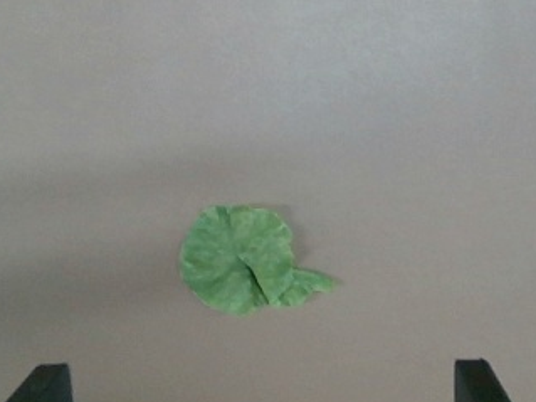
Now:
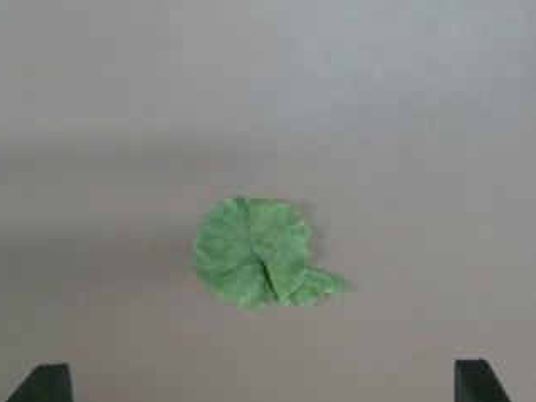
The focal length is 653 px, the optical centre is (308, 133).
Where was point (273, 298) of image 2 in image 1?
[263, 301]
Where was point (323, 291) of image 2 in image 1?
[311, 290]
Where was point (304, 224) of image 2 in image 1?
[286, 226]
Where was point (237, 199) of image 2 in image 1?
[218, 208]
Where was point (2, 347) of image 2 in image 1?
[4, 378]
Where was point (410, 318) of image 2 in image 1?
[400, 307]
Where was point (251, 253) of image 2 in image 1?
[237, 259]
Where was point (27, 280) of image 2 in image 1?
[22, 309]
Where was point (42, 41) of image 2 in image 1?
[11, 75]
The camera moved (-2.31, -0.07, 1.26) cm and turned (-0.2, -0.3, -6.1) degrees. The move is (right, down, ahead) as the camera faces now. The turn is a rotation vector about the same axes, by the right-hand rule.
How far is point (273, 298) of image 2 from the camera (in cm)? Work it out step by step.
Same point in image 1: (263, 301)
Lens distortion: small
With the camera's turn undone = (263, 301) rotated by (0.2, 0.3, 6.1) degrees = (249, 293)
Disparity in x = 249 - 273 = -24 px
Pixels from centre = 249 - 308 = -59 px
Depth = (focal length * move right - pixels from centre * move ahead) / disparity = (653 * (-2.31) - (-59) * 1.26) / (-24) = (-1508.43 - (-74.34)) / (-24) = -1434.09 / (-24) = 59.8 cm
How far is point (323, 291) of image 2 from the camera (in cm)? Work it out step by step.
Same point in image 1: (311, 290)
Lens distortion: small
With the camera's turn undone = (311, 290) rotated by (0.2, 0.3, 6.1) degrees = (298, 287)
Disparity in x = 298 - 323 = -25 px
Pixels from centre = 298 - 308 = -10 px
Depth = (focal length * move right - pixels from centre * move ahead) / disparity = (653 * (-2.31) - (-10) * 1.26) / (-25) = (-1508.43 - (-12.6)) / (-25) = -1495.83 / (-25) = 59.8 cm
